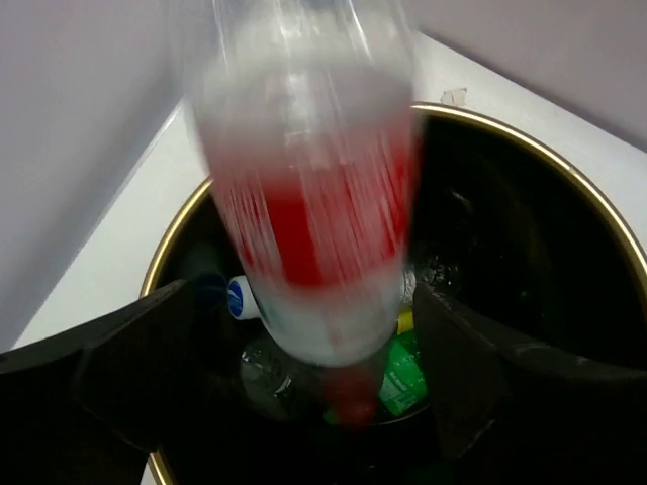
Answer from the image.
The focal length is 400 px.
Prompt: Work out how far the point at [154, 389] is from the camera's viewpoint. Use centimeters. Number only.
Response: 11.5

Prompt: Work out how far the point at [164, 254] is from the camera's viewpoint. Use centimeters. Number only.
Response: 18.2

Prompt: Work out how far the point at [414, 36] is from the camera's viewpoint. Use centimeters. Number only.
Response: 46.5

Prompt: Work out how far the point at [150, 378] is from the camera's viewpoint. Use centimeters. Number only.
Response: 11.3

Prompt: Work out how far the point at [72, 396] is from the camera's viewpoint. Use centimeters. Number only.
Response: 7.8

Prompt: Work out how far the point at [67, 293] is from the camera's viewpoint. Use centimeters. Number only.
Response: 46.0

